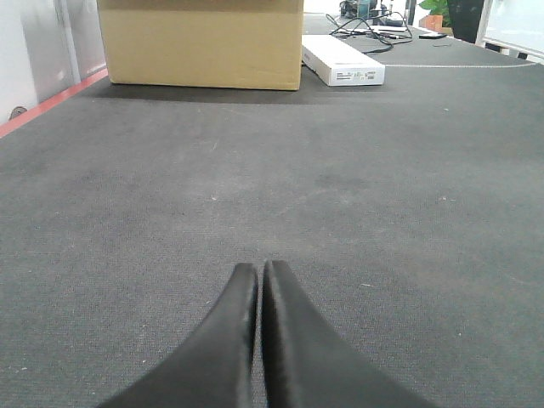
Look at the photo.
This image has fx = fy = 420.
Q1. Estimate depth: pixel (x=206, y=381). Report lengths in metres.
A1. about 0.064 metres

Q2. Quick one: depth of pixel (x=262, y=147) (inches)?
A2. about 26.1 inches

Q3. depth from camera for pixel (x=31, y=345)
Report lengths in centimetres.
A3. about 30.4 centimetres

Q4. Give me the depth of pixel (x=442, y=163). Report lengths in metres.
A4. about 0.612 metres

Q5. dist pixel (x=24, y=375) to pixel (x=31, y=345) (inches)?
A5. about 1.0 inches

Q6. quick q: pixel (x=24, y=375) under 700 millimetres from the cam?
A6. yes

